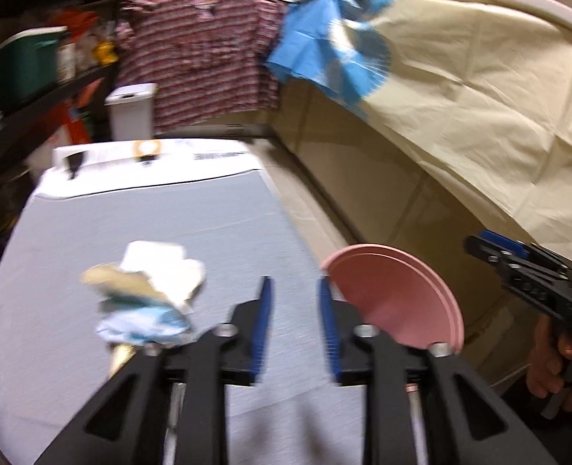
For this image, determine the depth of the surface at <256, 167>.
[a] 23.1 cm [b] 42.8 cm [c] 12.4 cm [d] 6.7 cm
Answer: b
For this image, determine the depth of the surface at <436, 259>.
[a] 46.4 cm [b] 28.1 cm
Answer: a
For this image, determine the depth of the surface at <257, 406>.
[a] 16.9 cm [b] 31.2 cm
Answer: a
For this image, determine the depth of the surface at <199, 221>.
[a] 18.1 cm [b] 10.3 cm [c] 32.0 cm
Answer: c
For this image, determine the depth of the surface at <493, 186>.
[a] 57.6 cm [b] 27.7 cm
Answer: b
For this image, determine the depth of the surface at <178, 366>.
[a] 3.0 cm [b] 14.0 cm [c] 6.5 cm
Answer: c
